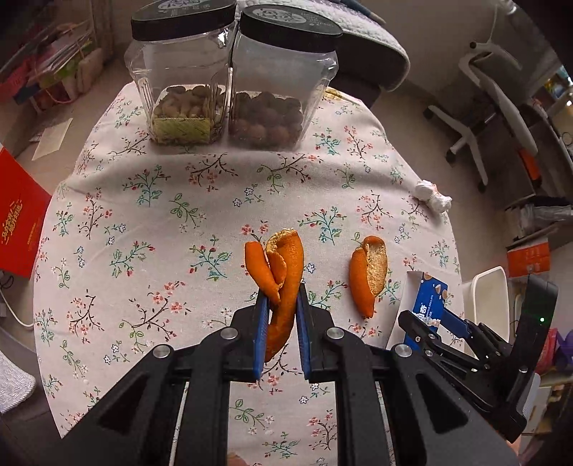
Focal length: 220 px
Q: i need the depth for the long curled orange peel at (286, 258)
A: 4in.
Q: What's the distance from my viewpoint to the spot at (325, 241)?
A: 9in.
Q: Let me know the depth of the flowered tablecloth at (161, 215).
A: 8in.
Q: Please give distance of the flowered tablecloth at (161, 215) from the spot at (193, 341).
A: 5in.
